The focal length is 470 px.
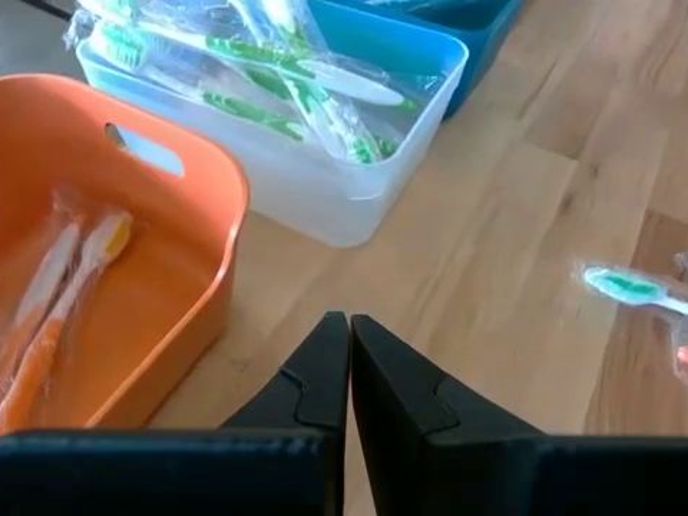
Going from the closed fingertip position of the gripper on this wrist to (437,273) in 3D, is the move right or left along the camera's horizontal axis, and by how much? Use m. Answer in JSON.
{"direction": "right", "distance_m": 0.048}

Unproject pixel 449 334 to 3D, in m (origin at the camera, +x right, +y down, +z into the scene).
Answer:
(0.049, 0.036, 0.225)

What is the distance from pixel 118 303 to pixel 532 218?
230mm

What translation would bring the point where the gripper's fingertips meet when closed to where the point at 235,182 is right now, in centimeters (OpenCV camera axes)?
(-4.1, -4.8, 6.0)

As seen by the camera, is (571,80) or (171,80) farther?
(571,80)

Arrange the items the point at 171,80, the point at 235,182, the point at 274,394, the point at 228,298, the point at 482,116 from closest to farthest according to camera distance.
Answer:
the point at 274,394, the point at 235,182, the point at 228,298, the point at 171,80, the point at 482,116

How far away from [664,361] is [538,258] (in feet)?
0.238

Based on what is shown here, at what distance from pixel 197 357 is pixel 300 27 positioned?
0.647ft

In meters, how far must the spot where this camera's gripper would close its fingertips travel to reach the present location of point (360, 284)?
0.129

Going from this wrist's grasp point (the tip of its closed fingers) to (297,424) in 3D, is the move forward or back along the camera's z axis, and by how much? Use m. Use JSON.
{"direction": "back", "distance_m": 0.052}

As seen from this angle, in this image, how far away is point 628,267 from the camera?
260 millimetres

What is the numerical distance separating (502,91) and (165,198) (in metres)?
0.267

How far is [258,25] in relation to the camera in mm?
281

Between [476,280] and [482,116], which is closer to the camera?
[476,280]

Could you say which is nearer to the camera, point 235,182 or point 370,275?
point 235,182

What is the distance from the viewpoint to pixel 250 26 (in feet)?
0.926

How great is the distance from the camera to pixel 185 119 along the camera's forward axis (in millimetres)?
226

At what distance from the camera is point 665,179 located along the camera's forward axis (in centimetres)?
30.7

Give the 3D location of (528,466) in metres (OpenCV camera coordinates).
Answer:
(0.014, 0.017, 0.038)

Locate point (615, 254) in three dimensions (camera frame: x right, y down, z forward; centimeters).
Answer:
(14.7, -0.2, 26.5)

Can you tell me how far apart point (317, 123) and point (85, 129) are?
11.8 cm

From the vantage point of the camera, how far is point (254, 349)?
21.1 cm

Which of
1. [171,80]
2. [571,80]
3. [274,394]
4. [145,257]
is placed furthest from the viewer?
[571,80]

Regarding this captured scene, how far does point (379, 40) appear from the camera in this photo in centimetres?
28.4

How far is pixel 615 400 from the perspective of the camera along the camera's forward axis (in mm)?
211

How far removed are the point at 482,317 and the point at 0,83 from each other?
9.63 inches

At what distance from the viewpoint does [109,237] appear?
0.712ft
